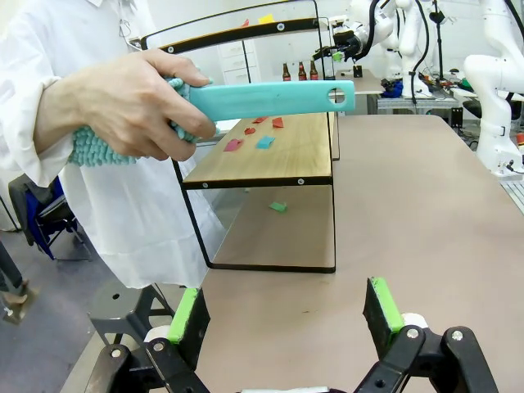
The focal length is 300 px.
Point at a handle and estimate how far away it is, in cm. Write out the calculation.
Position in the image: (273, 98)
Edge pixels: (271, 83), (272, 115)
Size in pixels = √((272 - 271)² + (115 - 83)²) = 32 px
Real size ≈ 2.6 cm
Depth = focal length · real size / size in pixels = 300 · 2.6 / 32 = 24.4 cm
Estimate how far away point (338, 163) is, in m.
0.723
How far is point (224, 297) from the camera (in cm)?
41.8
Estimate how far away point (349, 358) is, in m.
0.304
